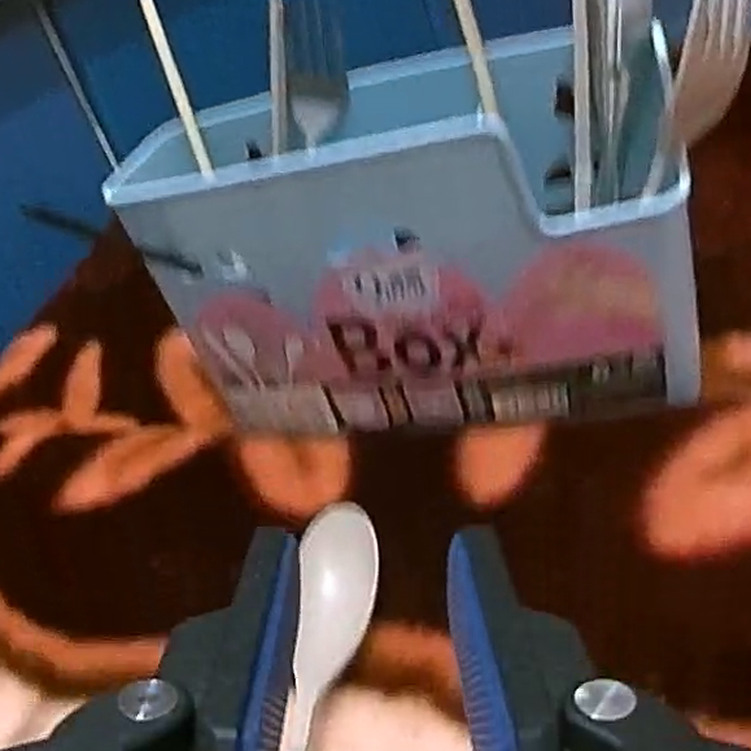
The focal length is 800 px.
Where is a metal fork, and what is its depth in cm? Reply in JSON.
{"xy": [318, 90], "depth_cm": 27.7}
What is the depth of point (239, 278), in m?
0.266
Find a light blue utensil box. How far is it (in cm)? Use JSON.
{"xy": [383, 276], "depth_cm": 24.7}
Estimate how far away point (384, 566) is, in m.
0.241
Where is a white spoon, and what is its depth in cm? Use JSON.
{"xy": [340, 551], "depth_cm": 23.6}
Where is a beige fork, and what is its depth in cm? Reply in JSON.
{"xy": [723, 13], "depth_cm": 19.3}
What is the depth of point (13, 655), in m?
0.258
